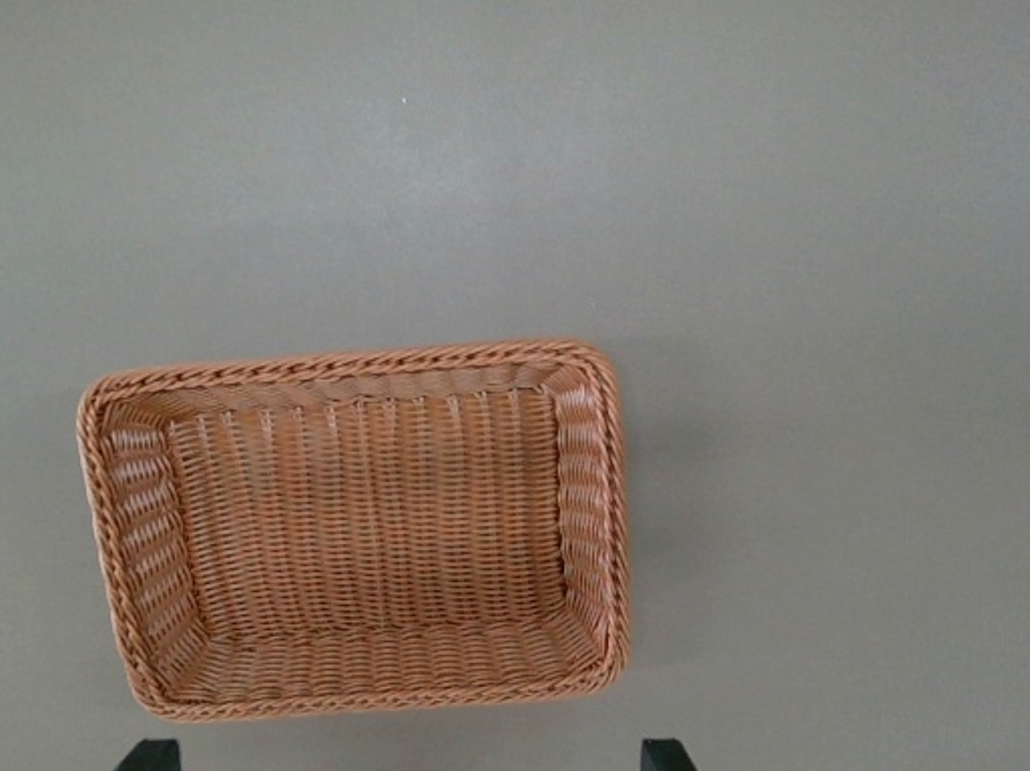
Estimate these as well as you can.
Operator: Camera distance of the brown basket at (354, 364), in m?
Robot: Depth: 0.486 m.
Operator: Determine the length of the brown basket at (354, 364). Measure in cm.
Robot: Roughly 34.2 cm.
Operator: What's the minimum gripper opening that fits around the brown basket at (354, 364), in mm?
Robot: It's about 239 mm across.
